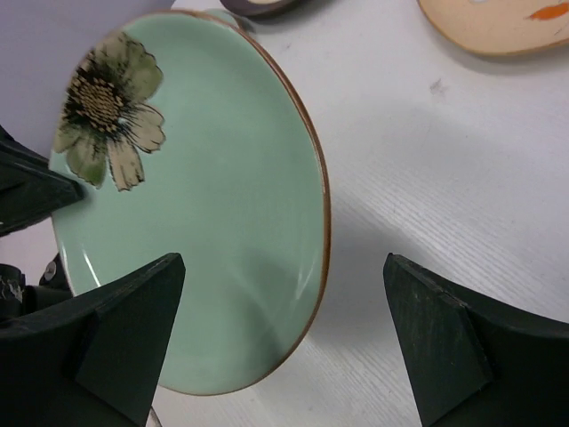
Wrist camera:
(1) What's the spatial distance between the plate at pixel (196,205) and point (521,36)? No need to be exact.
Solution: The actual distance between the plate at pixel (196,205) and point (521,36) is close to 290 millimeters.
(2) Between point (25,19) and the plate at pixel (196,205), which is further from where the shot was taken?
Solution: Given the plate at pixel (196,205) and point (25,19), the farther one from the lens is point (25,19).
(3) Calculate the distance from point (364,27) to point (525,213). No need to be exact.
Solution: The segment joining point (364,27) and point (525,213) has a length of 246 millimeters.
(4) What's the camera's distance to point (153,84)? No need to be exact.
Solution: From where the picture was taken, point (153,84) is about 187 millimeters away.
